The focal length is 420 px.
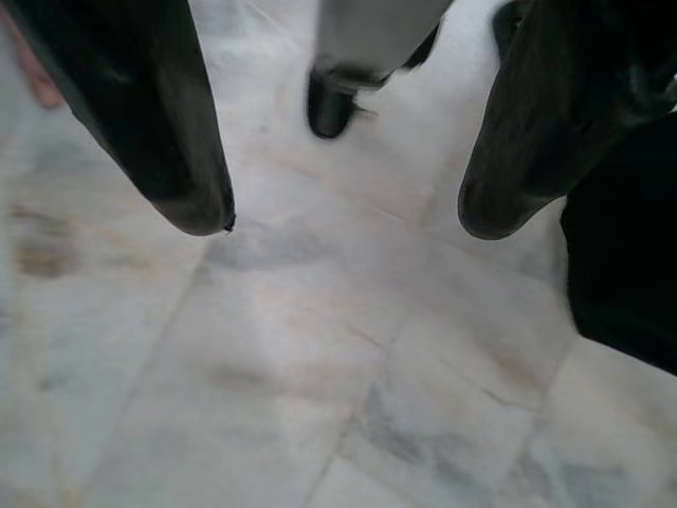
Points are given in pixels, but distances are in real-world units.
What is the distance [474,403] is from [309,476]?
28.0 centimetres

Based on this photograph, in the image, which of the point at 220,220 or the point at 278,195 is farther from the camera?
the point at 278,195

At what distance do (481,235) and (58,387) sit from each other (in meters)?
0.710

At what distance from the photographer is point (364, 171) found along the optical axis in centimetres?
62.5

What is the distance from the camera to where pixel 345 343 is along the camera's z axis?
2.119 ft

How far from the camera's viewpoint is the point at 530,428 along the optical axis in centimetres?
68.1

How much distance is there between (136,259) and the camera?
61.1 centimetres

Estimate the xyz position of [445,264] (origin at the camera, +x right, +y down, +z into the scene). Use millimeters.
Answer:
(163, 5, 658)

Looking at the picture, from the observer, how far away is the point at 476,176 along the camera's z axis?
0.093m

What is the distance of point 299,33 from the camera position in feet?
1.936

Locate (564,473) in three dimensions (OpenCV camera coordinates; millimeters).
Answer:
(369, 351, 698)

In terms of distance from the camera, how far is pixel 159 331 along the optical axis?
24.70 inches

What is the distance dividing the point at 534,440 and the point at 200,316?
56.3 cm

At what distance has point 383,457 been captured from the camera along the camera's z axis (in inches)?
25.93

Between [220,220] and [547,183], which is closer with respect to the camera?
[547,183]

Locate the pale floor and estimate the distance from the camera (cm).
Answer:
(297,381), 64.4 cm

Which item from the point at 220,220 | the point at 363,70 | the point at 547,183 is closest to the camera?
the point at 547,183

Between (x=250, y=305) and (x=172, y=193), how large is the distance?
579mm
